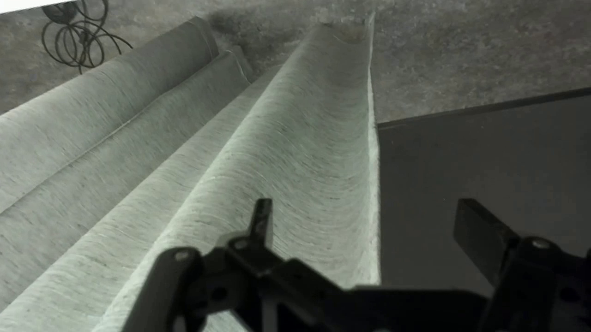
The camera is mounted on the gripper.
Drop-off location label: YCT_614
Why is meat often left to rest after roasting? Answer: So it keeps its juices.
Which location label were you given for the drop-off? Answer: YCT_614
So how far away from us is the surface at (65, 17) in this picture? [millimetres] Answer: 1856 millimeters
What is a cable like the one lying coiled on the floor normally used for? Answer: Carrying power or signals.
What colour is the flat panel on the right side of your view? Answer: Dark grey.
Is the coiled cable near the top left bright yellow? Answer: No, it's dark, nearly black.
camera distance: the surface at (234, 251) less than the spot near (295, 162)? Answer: Yes
